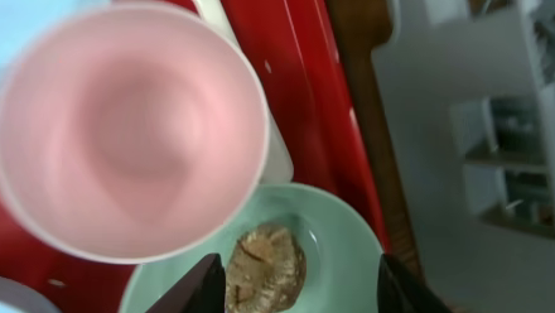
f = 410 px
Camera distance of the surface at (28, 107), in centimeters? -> 12.4
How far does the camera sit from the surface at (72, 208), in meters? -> 0.132
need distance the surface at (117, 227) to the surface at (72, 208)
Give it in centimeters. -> 1.5
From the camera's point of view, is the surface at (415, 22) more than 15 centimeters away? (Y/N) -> Y
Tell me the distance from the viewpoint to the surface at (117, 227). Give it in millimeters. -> 140
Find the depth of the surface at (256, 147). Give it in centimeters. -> 13.1
